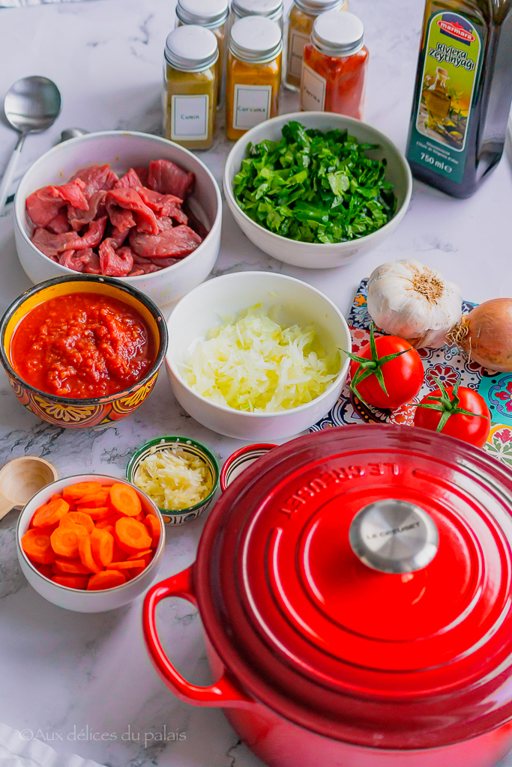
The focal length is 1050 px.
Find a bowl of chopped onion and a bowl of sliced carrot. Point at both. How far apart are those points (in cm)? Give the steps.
Bowl of chopped onion: pixel (256, 354), depth ~ 82.1 cm
Bowl of sliced carrot: pixel (90, 541), depth ~ 69.4 cm
Offset across the image ~ 16.8 cm
Depth offset = 82.1 - 69.4 = 12.7 cm
Straight-line distance = sqrt(offset across the image**2 + depth offset**2) = sqrt(16.8**2 + 12.7**2) = 21.1 cm
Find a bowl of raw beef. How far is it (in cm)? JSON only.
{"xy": [121, 213], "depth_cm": 86.9}
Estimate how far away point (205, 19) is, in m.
0.94
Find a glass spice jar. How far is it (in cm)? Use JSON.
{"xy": [252, 74], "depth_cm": 92.9}
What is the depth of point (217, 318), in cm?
85.9
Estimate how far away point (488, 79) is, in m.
0.86
